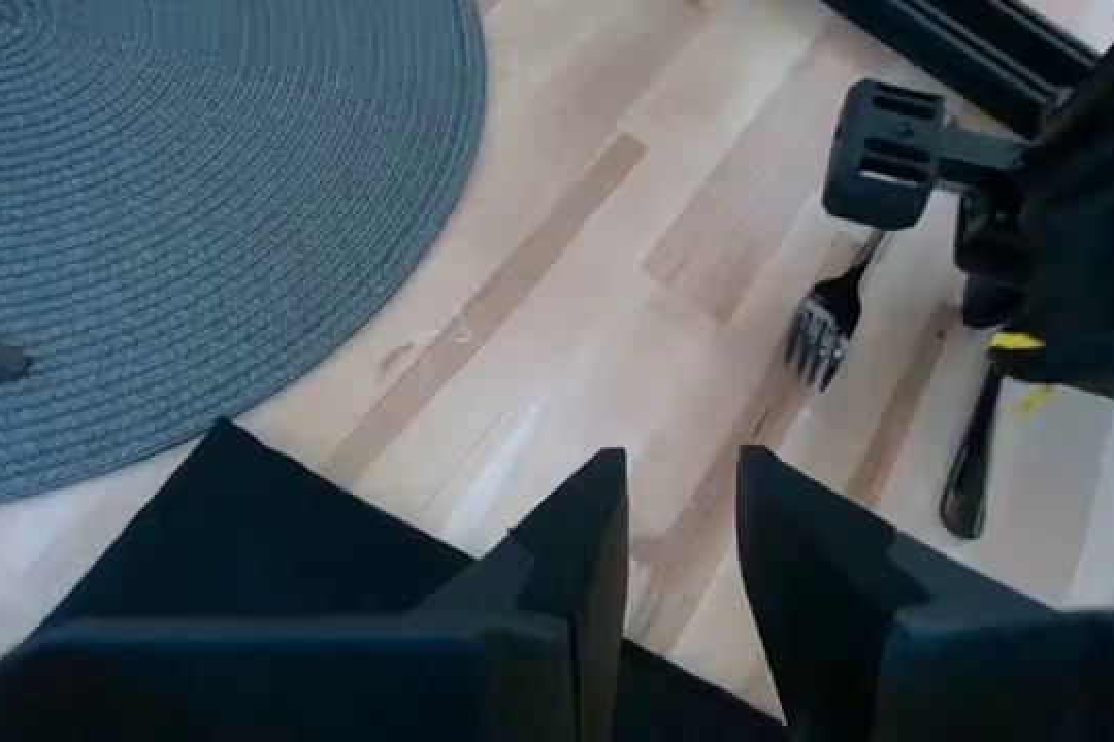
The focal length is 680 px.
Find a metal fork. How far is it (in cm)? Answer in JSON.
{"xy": [826, 320], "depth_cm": 28.4}
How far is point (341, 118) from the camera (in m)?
0.270
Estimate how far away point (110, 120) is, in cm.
24.7
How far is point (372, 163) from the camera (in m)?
0.266
